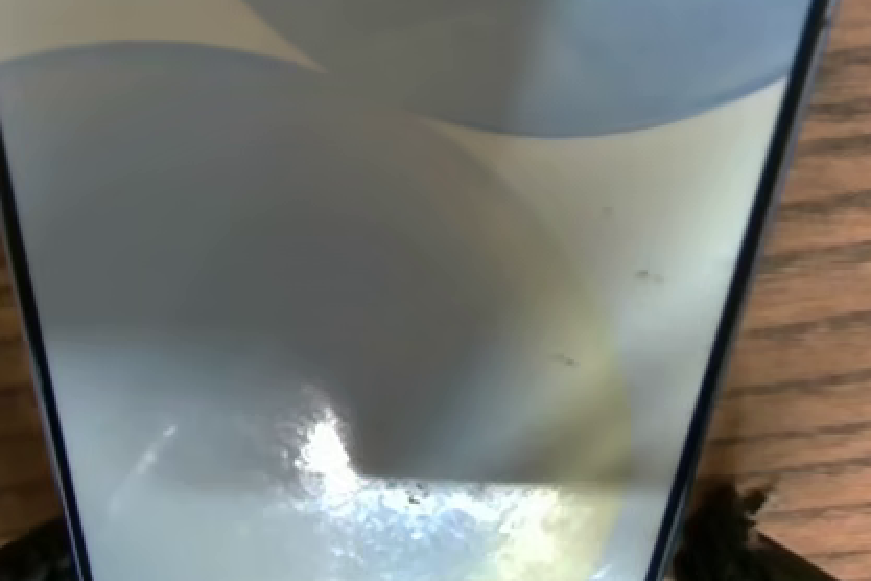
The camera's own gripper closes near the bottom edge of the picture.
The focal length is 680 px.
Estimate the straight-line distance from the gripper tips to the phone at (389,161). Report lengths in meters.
0.057 m

